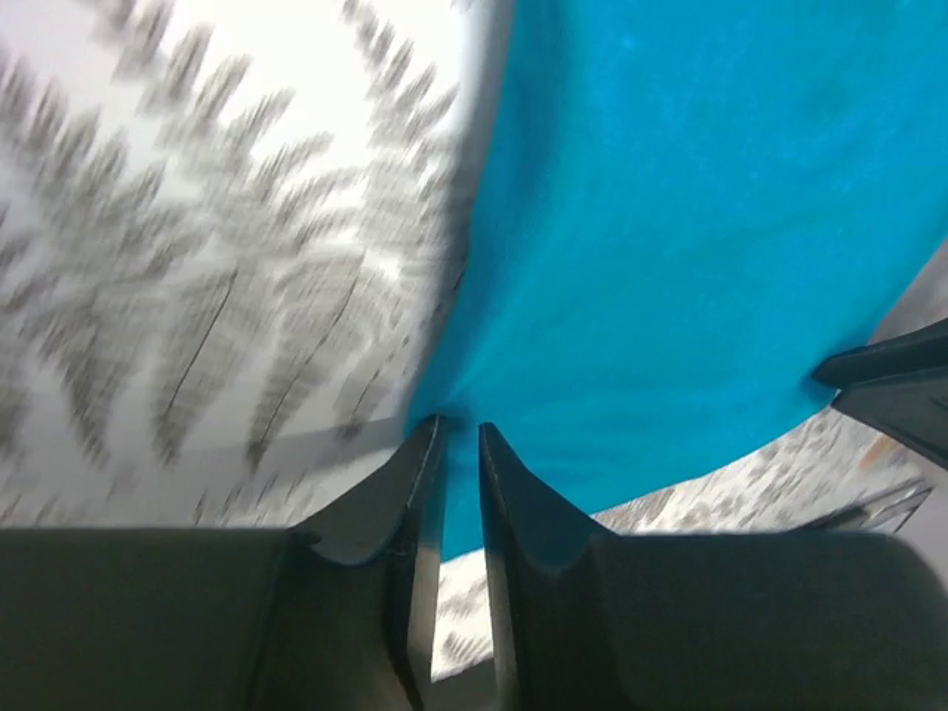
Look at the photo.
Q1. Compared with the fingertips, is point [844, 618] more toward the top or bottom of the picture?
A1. bottom

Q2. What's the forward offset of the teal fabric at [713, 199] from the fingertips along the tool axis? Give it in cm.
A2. roughly 5.1 centimetres

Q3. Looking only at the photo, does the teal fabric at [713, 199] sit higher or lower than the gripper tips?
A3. higher

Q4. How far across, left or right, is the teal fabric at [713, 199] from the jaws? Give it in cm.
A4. right 6.8 centimetres

